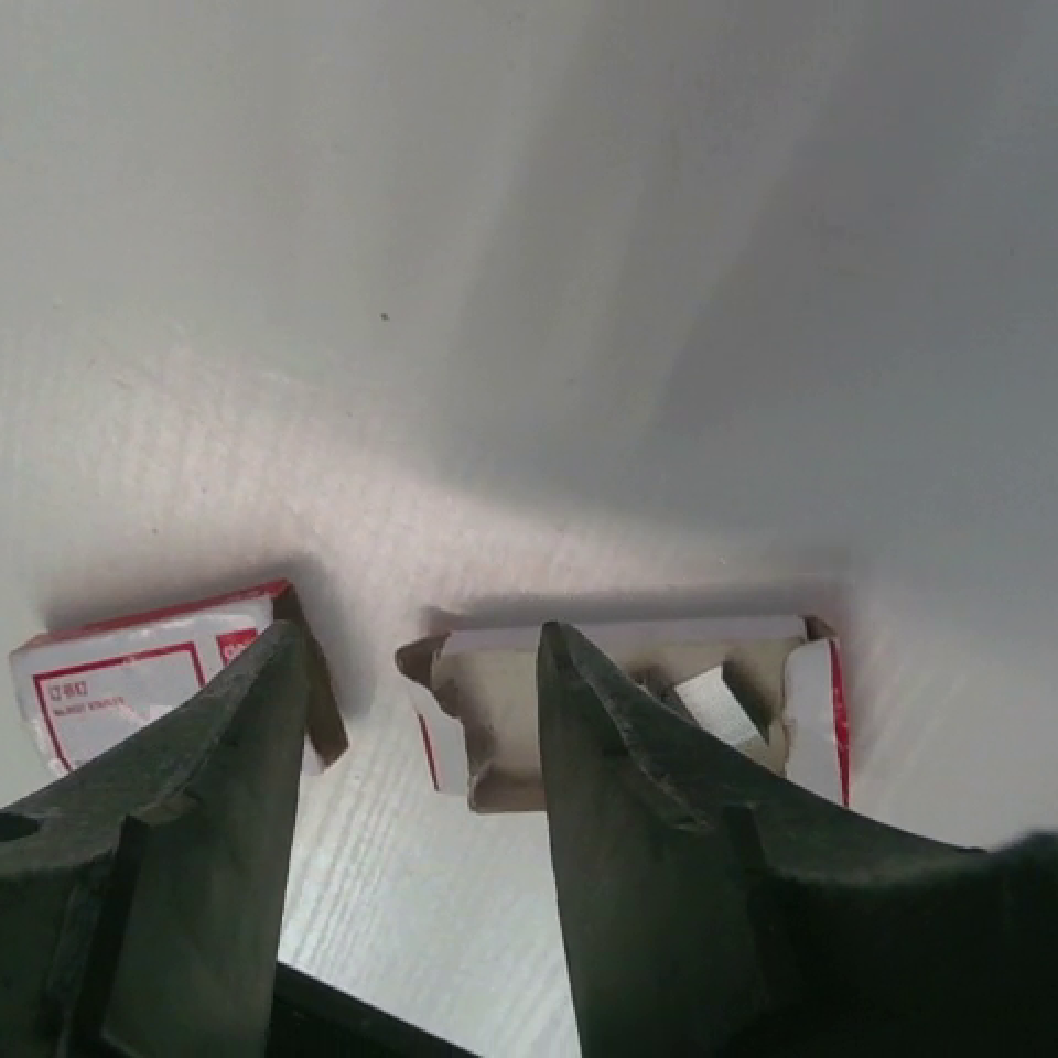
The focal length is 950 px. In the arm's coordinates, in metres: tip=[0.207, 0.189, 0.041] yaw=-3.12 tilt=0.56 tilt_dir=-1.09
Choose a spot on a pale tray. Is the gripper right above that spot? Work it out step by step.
Pale tray: pixel (486, 728)
Where the gripper would land: (471, 549)
Offset right in the picture ≈ 0.004 m
Offset up in the picture ≈ -0.037 m
Picture right, in the arm's axes = (cos(yaw), sin(yaw)) = (cos(-3.12), sin(-3.12)) = (-1.000, -0.022)
Picture up, in the arm's axes = (-sin(yaw), cos(yaw)) = (0.022, -1.000)
Move = offset right * picture right + offset up * picture up = 0.004 * (-1.000, -0.022) + (-0.037) * (0.022, -1.000) = (-0.005, 0.037) m
Target = tip + move = (0.207, 0.189) + (-0.005, 0.037) = (0.202, 0.226) m
Length of the move = sqrt((-0.005)^2 + 0.037^2) = 0.037 m
Lined up (within 0.02 m)? 0.037 >= 0.02, so no
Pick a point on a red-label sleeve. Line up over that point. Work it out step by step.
Red-label sleeve: pixel (128, 673)
Where the gripper would land: (471, 549)
Offset right in the picture ≈ -0.069 m
Offset up in the picture ≈ -0.030 m
Picture right, in the arm's axes = (cos(yaw), sin(yaw)) = (cos(-3.12), sin(-3.12)) = (-1.000, -0.022)
Picture up, in the arm's axes = (-sin(yaw), cos(yaw)) = (0.022, -1.000)
Move = offset right * picture right + offset up * picture up = -0.069 * (-1.000, -0.022) + (-0.030) * (0.022, -1.000) = (0.068, 0.032) m
Target = tip + move = (0.207, 0.189) + (0.068, 0.032) = (0.275, 0.221) m
Length of the move = sqrt(0.068^2 + 0.032^2) = 0.075 m
Lined up before moving (within 0.02 m)? 0.075 >= 0.02, so no
